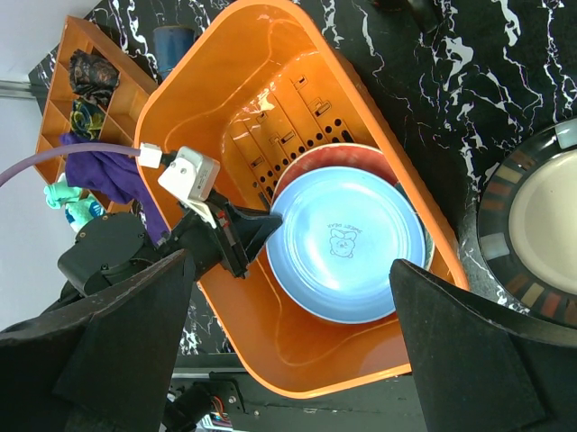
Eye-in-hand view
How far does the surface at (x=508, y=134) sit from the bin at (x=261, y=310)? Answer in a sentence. The vector from the bin at (x=261, y=310) to the surface at (x=508, y=134) has a length of 0.366 m.
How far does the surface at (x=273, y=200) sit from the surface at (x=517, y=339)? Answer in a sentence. The vector from the surface at (x=517, y=339) to the surface at (x=273, y=200) has a length of 0.422 m.
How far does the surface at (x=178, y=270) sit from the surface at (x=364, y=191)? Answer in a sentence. The vector from the surface at (x=364, y=191) to the surface at (x=178, y=270) has a length of 0.328 m.
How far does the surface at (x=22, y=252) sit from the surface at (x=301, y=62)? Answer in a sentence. The vector from the surface at (x=301, y=62) to the surface at (x=22, y=252) has a length of 0.739 m.
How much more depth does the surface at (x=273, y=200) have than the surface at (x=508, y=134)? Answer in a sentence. Along the optical axis, the surface at (x=273, y=200) is offset behind the surface at (x=508, y=134) by 0.094 m.
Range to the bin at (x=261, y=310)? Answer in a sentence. The distance between the lens and the bin at (x=261, y=310) is 0.478 m.
